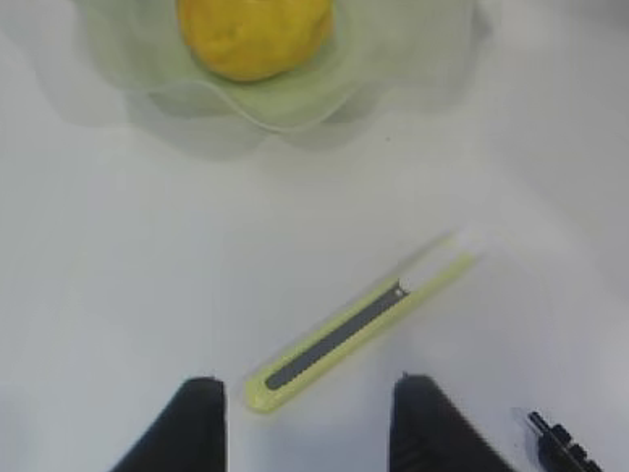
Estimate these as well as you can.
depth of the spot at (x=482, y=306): 35 cm
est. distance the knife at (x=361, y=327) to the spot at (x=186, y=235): 9 cm
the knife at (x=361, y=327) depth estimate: 33 cm
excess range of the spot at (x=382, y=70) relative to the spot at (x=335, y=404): 9 cm
